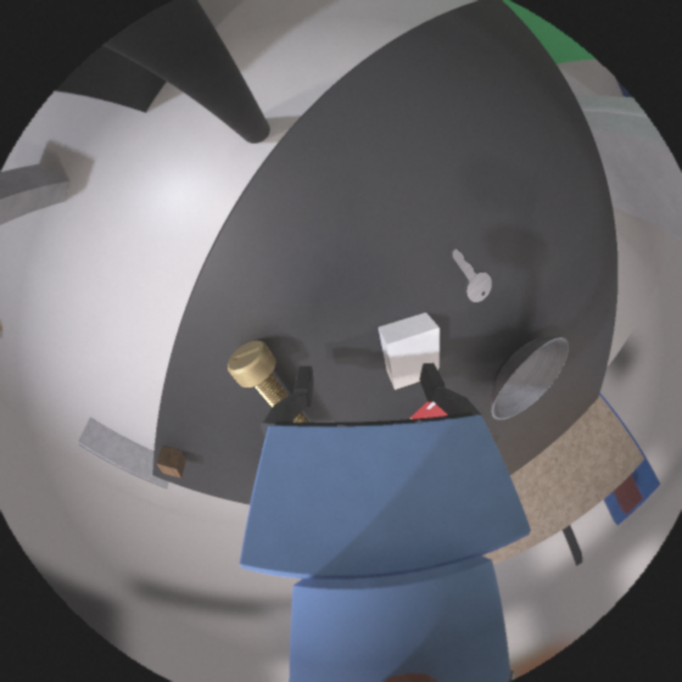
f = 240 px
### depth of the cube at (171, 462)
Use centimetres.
21.0 centimeters.

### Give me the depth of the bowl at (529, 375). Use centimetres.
23.5 centimeters.

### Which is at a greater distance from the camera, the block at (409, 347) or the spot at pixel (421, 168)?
The block at (409, 347).

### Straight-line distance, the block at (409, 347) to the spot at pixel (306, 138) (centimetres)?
14.1 centimeters.

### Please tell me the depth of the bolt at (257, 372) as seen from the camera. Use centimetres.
13.6 centimeters.

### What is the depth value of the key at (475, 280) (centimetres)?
14.9 centimeters.

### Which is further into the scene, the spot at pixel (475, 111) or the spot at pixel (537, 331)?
The spot at pixel (537, 331).

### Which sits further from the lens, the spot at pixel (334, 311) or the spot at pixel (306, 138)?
The spot at pixel (334, 311).

